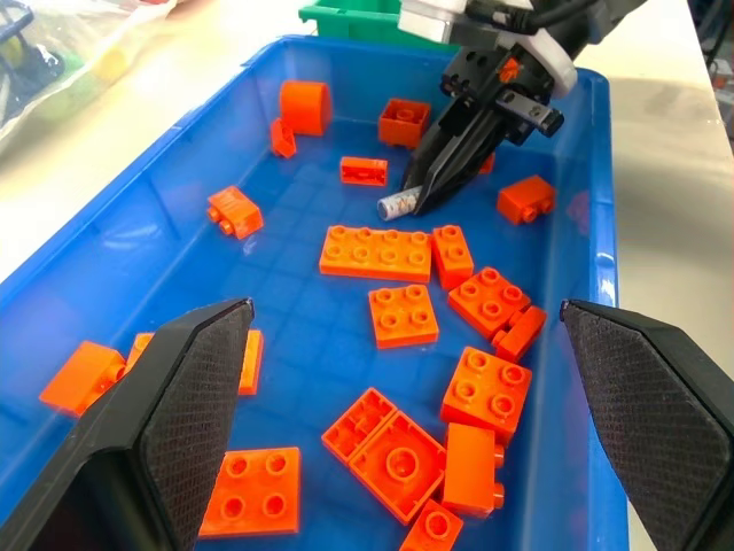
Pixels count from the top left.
Find the real distance, not the image one, between the spot at (418, 268) and the spot at (704, 109). [centimetres] Reply in plain English.
Answer: The direct distance between the spot at (418, 268) and the spot at (704, 109) works out to 32.5 cm.
Identify whichever of the spot at (704, 109) and the spot at (181, 127) lies farther from the camera. Reply in plain English.
Answer: Between the spot at (704, 109) and the spot at (181, 127), the more distant from the lens is the spot at (704, 109).
The spot at (500, 442) or the spot at (197, 268), which one's closer? Reply in plain English.
Answer: Of the spot at (197, 268) and the spot at (500, 442), the shallower in depth is the spot at (500, 442).
How far off is the spot at (483, 503) from whoever took this picture? [centimetres] Reply in plain English.
Answer: The range from the camera to the spot at (483, 503) is 16.2 cm.
Depth estimate for the spot at (418, 268), please. [centimetres] Reply in plain English.
Answer: Relative to the camera, the spot at (418, 268) sits at a depth of 24.2 cm.
Depth reading at the spot at (157, 171)? [centimetres] Reply in plain English.
Answer: The camera is separated from the spot at (157, 171) by 23.3 cm.
So how far is the spot at (157, 171) from the spot at (181, 127)? [centimetres] Reply in plain English.
Answer: The Euclidean distance from the spot at (157, 171) to the spot at (181, 127) measures 3.0 cm.
